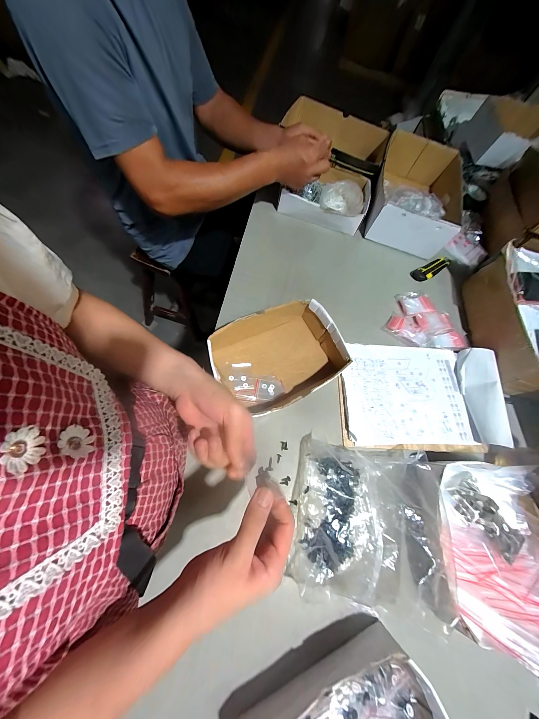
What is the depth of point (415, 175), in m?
0.59
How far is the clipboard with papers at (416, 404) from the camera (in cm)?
50.8
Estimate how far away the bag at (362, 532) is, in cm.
37.2
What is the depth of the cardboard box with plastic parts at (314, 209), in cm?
64.6
